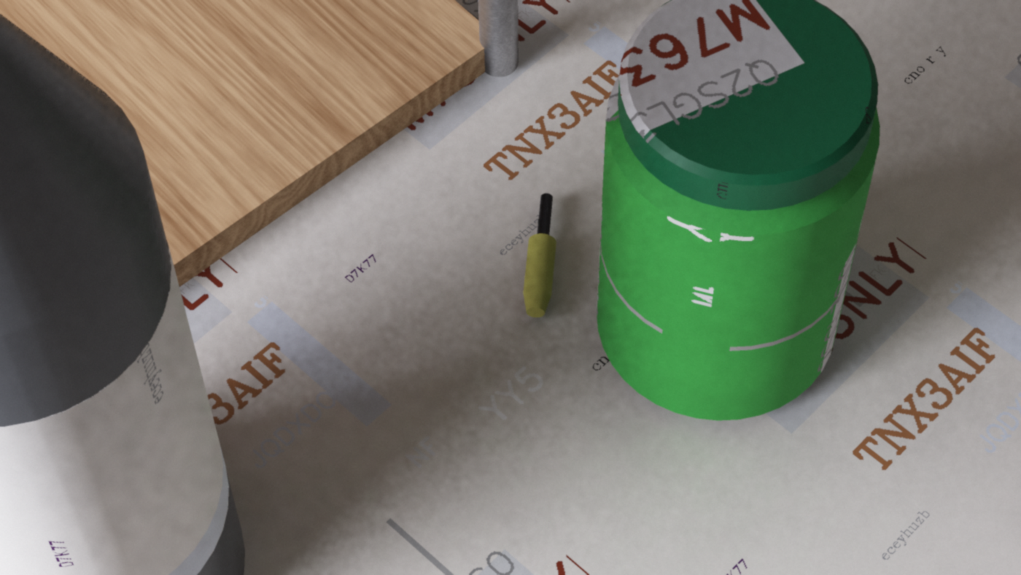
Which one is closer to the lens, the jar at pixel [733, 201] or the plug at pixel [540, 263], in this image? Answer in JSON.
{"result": "jar"}
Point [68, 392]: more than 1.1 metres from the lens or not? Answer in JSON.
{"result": false}
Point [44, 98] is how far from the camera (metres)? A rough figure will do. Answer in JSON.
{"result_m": 0.42}
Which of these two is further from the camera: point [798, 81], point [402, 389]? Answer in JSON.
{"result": "point [402, 389]"}
